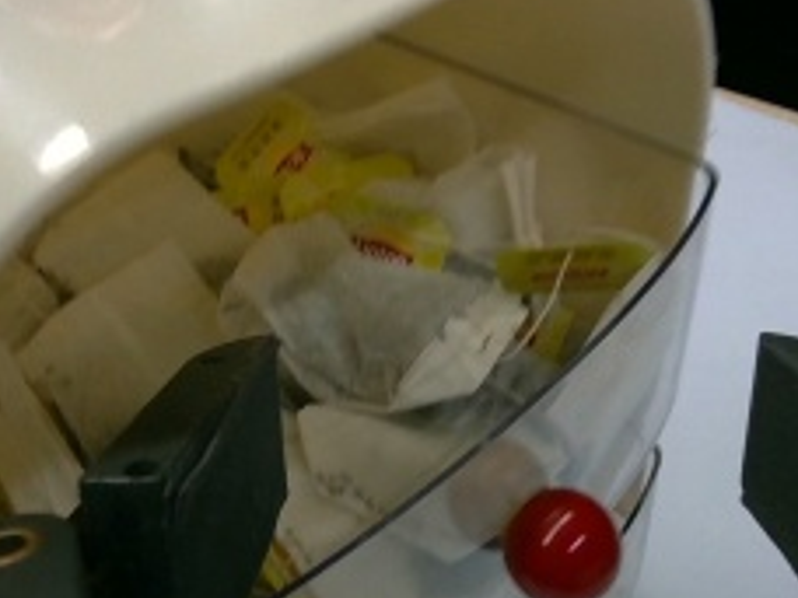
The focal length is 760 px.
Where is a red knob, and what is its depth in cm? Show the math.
Location: (561, 543)
Edges: (505, 549), (621, 549)
Apparent span = 621 - 505 = 116 px
Actual span ≈ 1.6 cm
Distance from the camera = focal length · actual span / apparent span = 760 · 1.6 / 116 = 10.5 cm
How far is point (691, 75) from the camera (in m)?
0.12
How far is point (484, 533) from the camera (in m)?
0.11
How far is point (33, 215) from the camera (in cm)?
5.1
